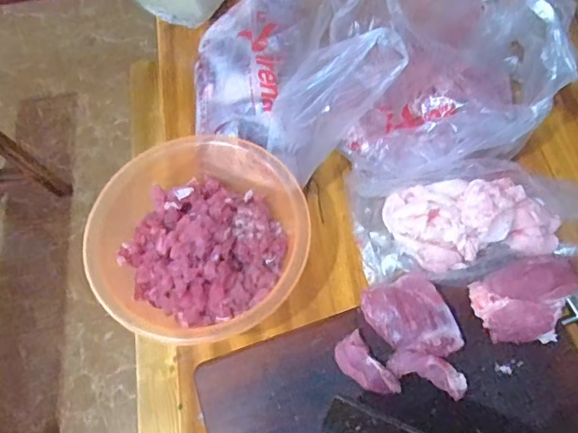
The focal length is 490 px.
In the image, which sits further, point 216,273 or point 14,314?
point 14,314

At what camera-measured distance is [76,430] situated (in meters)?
1.142

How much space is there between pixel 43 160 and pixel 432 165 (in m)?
1.248

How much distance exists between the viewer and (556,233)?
0.600m

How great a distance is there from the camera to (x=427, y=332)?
0.516m

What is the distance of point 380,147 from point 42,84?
56.38 inches

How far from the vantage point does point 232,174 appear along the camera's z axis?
61.7 centimetres

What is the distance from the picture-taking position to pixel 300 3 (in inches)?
24.64

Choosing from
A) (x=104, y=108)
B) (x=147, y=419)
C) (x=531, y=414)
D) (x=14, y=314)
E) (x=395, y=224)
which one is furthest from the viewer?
(x=104, y=108)

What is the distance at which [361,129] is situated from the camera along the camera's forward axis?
2.005 ft

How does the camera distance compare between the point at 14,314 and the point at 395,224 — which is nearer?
the point at 395,224

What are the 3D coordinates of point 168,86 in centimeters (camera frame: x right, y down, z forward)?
(-18.0, -19.5, 73.0)

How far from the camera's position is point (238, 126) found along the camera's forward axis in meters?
0.601

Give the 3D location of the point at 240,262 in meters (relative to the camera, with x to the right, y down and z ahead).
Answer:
(-0.054, 0.051, 0.549)

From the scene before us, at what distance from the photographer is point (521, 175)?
56.2cm

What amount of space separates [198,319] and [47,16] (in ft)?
5.536

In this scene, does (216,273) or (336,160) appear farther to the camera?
(336,160)

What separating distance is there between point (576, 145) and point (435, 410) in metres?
0.403

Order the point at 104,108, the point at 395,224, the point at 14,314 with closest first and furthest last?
1. the point at 395,224
2. the point at 14,314
3. the point at 104,108

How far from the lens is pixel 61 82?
5.304ft

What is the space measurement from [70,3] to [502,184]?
1.737 meters

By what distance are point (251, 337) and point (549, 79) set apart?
41.9 cm

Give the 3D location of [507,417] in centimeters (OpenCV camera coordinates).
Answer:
(22.2, 20.5, 49.7)
